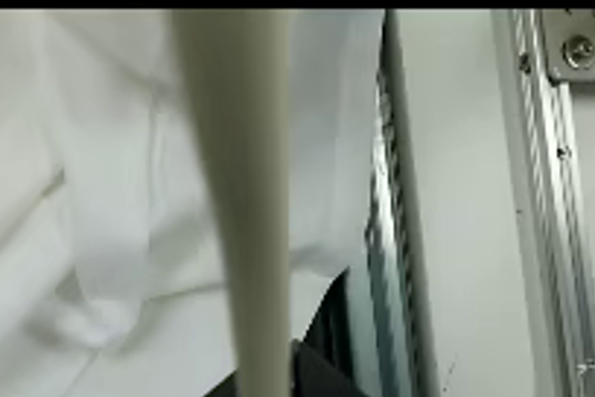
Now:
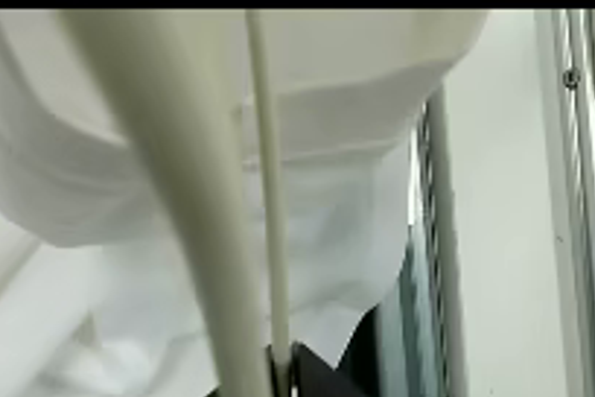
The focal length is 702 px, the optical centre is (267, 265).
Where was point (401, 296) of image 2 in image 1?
[368, 261]
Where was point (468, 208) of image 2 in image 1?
[429, 182]
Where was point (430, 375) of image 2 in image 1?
[398, 337]
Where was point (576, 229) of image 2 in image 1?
[535, 201]
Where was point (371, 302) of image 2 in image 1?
[339, 266]
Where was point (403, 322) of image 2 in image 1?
[371, 288]
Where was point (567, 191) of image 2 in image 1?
[526, 166]
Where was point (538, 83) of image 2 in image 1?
[494, 67]
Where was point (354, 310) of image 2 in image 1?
[322, 276]
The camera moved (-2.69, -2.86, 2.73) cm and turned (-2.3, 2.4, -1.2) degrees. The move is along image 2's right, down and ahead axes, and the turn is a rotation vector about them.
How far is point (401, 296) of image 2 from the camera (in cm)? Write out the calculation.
Same point in image 1: (368, 261)
Lens distortion: small
Without the rotation = (368, 261) rotated by (2.3, -2.4, 1.2) degrees = (339, 235)
Shift in x = 339 − 401 = -62 px
Pixels from centre = 339 − 267 = 72 px
Depth = (focal length × move right − pixels from centre × move ahead) / shift = (702 × (-2.69) − 72 × 2.73) / (-62) = (-1888.38 − 196.56) / (-62) = -2084.94 / (-62) = 33.6 cm
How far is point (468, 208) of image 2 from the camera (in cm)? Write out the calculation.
Same point in image 1: (429, 182)
Lens distortion: small
Without the rotation = (429, 182) rotated by (2.3, -2.4, 1.2) degrees = (401, 157)
Shift in x = 401 − 468 = -67 px
Pixels from centre = 401 − 267 = 134 px
Depth = (focal length × move right − pixels from centre × move ahead) / shift = (702 × (-2.69) − 134 × 2.73) / (-67) = (-1888.38 − 365.82) / (-67) = -2254.2 / (-67) = 33.6 cm
